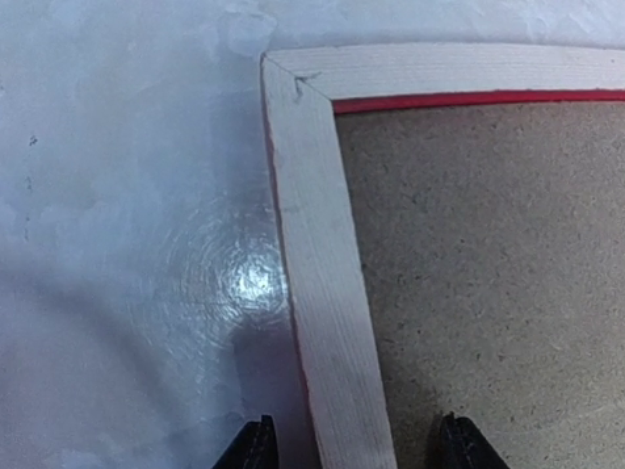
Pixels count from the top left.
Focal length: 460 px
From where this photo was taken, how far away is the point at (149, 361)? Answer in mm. 105 mm
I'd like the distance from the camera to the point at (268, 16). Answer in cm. 13.0 cm
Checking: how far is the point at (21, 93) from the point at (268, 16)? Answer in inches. 3.1 in
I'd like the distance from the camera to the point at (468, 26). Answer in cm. 13.6 cm
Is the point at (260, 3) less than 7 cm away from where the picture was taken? no
